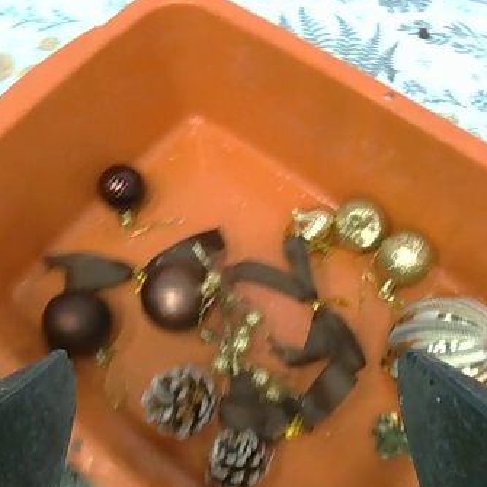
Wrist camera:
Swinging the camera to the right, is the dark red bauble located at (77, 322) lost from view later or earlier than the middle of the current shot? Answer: earlier
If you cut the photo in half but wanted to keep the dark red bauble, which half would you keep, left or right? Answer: left
